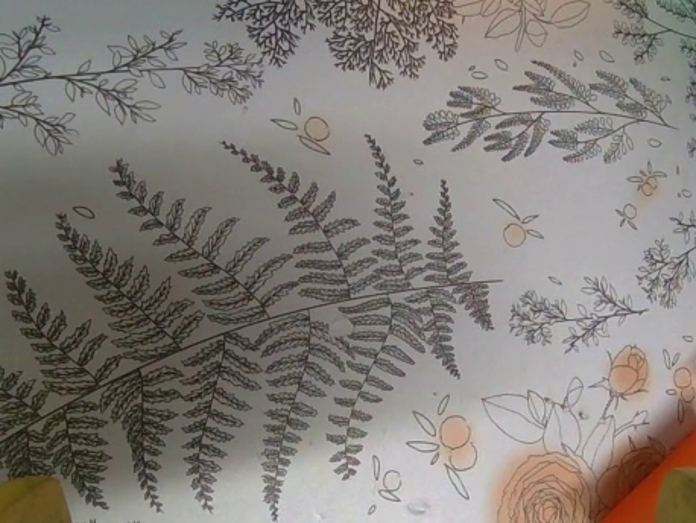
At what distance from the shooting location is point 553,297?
0.20 metres

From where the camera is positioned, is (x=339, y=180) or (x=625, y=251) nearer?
(x=339, y=180)

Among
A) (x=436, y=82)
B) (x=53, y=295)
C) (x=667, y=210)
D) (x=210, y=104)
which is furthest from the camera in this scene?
(x=667, y=210)

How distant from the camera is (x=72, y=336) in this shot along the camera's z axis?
145mm

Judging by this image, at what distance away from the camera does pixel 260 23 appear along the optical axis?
0.568 ft

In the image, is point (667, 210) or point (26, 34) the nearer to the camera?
point (26, 34)

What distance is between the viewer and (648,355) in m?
0.21

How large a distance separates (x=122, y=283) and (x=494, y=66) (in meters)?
0.14

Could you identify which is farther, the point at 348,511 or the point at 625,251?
the point at 625,251

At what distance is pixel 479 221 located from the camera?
0.627ft

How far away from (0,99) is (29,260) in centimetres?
4.0

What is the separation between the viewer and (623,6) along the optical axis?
226 mm

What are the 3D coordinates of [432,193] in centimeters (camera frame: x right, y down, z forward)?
(2.6, -2.1, 18.6)

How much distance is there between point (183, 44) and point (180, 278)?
65mm

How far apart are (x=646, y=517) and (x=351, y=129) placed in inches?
5.92

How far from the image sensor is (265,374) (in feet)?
0.53

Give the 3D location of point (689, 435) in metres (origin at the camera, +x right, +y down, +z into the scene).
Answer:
(0.124, 0.063, 0.211)

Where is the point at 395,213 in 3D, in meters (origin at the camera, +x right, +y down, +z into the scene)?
(0.015, -0.014, 0.181)

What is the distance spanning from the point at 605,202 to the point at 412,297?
8.5cm

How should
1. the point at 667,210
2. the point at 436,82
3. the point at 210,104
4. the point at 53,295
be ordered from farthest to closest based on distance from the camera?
the point at 667,210 > the point at 436,82 > the point at 210,104 > the point at 53,295

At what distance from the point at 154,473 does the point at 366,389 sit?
61 millimetres

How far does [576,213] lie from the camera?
206 millimetres

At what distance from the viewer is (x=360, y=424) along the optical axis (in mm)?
169
